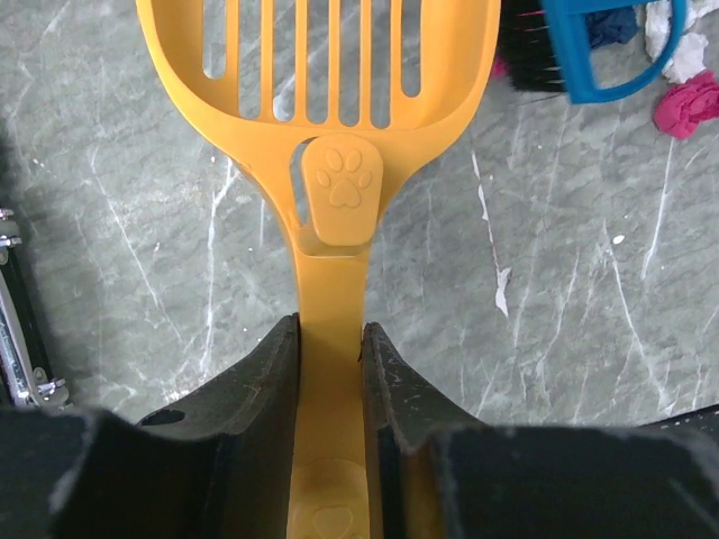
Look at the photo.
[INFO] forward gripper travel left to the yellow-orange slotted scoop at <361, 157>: 1.4 cm.
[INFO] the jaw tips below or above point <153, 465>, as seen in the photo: Above.
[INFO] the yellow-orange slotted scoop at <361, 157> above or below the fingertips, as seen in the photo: Above.
